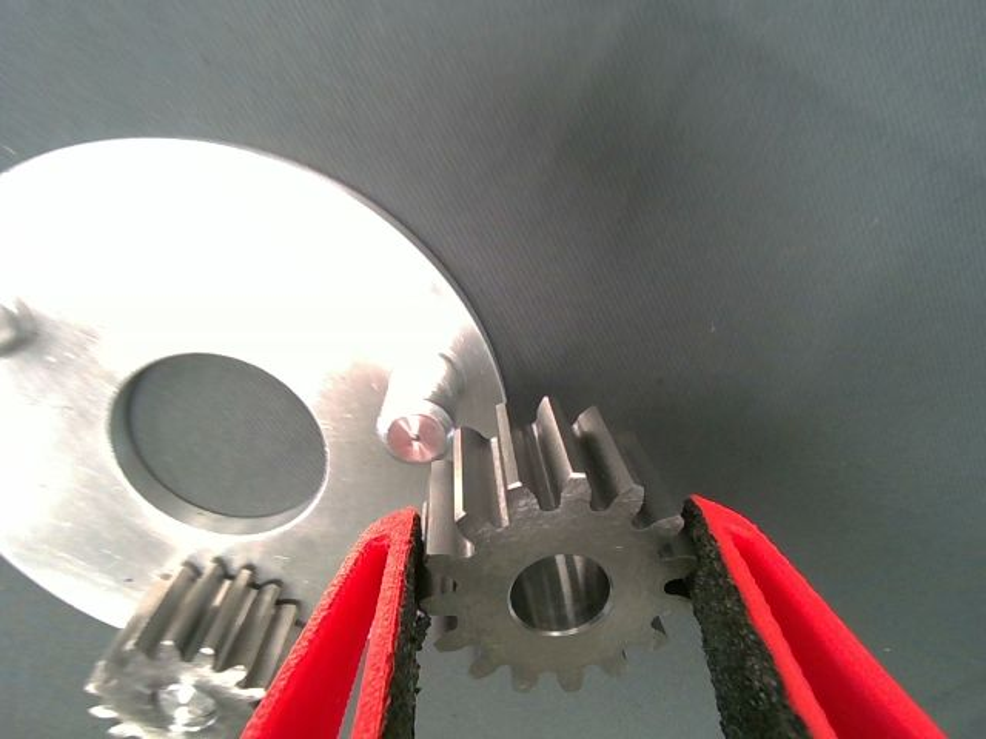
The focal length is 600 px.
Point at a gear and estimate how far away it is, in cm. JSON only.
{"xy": [526, 501], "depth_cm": 8.0}
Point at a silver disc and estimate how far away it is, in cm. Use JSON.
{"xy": [148, 250], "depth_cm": 11.9}
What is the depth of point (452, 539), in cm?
8.3
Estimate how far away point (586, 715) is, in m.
0.192
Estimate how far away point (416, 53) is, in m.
0.109
